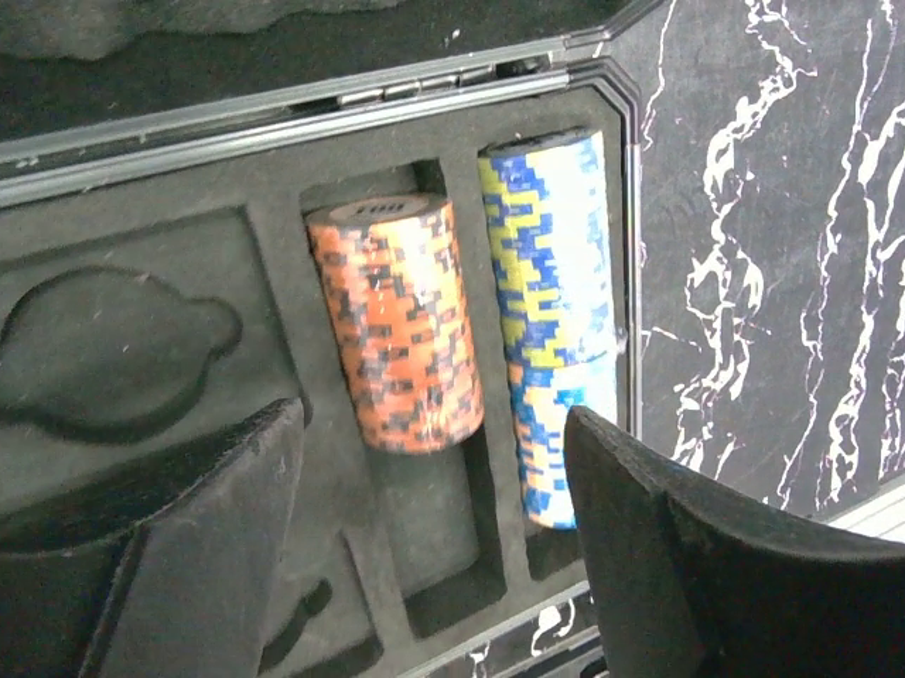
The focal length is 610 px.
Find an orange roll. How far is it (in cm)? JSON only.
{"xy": [396, 325], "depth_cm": 16.3}
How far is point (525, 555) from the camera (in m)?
0.238
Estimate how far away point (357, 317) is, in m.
0.163
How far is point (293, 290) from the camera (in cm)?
16.3
